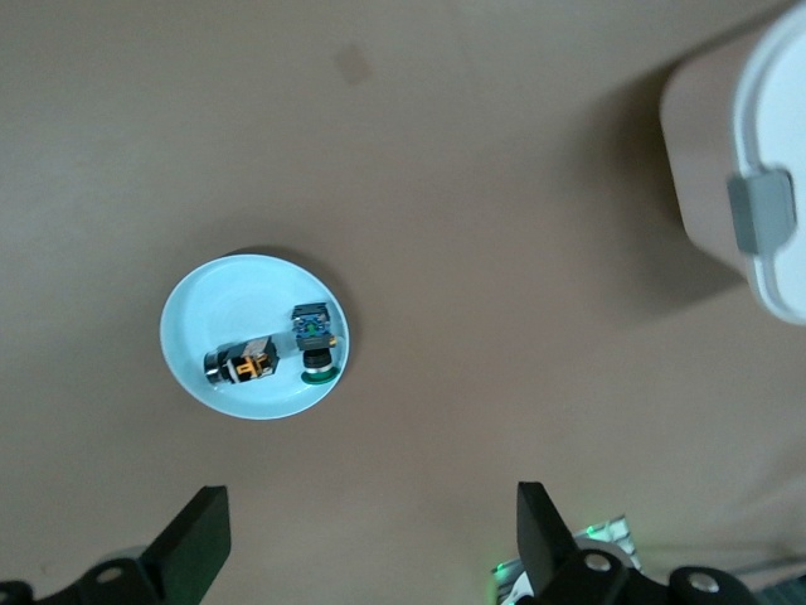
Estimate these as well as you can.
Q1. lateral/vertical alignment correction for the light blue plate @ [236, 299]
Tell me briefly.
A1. 16.2 centimeters to the left and 4.2 centimeters up, roughly.

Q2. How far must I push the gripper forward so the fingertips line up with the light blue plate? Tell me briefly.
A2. 33.1 centimeters.

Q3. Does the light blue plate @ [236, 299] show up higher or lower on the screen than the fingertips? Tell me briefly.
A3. The light blue plate @ [236, 299] is higher in the picture.

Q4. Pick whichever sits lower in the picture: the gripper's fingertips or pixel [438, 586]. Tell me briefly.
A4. In the picture, pixel [438, 586] appears lower than the gripper's fingertips.

